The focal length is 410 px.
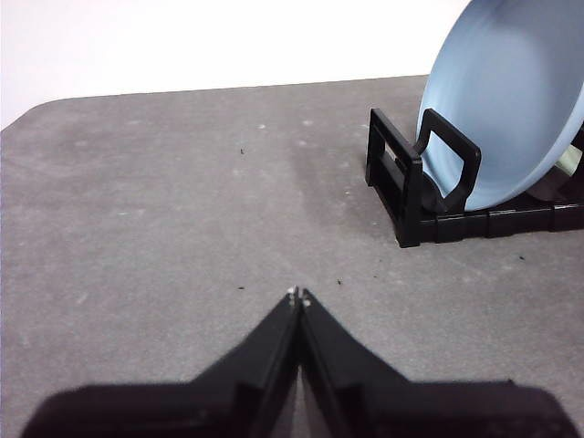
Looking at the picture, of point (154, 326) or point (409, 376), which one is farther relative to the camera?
point (154, 326)

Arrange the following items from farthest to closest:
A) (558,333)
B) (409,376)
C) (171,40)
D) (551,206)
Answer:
(171,40) > (551,206) > (558,333) > (409,376)

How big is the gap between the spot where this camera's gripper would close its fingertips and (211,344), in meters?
0.150

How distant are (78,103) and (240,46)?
0.919 feet

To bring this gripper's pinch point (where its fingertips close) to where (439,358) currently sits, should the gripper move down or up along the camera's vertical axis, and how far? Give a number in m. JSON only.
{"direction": "down", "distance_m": 0.056}

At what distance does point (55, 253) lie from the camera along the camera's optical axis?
0.346m

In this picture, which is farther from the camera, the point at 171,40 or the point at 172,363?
the point at 171,40

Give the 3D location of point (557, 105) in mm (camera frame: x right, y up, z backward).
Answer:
(184, 81, -296)

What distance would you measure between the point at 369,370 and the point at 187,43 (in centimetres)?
71.6

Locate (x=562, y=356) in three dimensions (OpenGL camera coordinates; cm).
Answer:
(15.6, -8.1, -24.6)

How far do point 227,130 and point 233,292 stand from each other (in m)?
0.321

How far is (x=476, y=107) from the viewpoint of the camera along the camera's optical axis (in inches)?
15.13

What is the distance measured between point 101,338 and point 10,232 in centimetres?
18.3

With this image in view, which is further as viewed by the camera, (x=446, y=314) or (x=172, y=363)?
(x=446, y=314)

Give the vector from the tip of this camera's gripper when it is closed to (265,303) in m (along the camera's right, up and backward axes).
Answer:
(-0.024, -0.032, -0.157)

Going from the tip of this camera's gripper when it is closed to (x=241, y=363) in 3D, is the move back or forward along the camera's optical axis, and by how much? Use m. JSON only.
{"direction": "back", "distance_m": 0.048}

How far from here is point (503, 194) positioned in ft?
0.997

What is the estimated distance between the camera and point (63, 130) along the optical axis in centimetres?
58.2

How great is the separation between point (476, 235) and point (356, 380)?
302 millimetres

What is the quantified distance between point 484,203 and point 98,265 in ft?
1.004

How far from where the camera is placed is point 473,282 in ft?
0.989

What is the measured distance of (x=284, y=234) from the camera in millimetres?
360

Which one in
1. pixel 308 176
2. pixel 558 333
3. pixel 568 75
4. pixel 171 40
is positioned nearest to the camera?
pixel 558 333

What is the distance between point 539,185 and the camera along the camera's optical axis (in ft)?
1.197

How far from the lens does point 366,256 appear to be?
33.0cm

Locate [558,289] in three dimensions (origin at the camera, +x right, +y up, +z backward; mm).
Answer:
(182, -49, -292)

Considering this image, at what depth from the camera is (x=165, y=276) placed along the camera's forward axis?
0.317m
